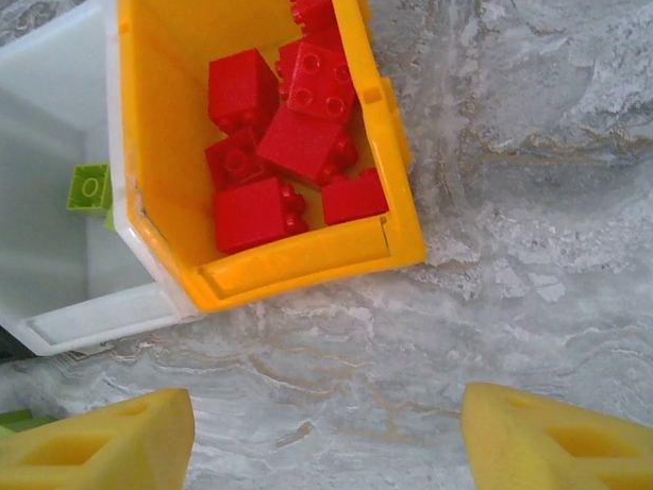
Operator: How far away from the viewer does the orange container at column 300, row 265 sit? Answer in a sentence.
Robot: Relative to the camera, the orange container at column 300, row 265 sits at a depth of 19.7 centimeters.
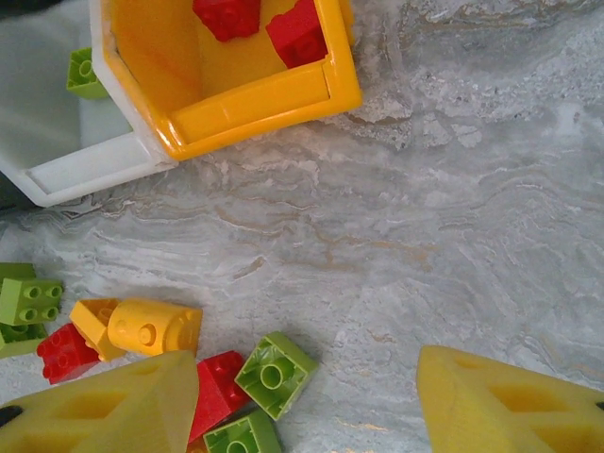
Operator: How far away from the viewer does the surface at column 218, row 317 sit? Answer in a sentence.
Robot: Relative to the camera, the surface at column 218, row 317 sits at a depth of 23.7 centimeters.
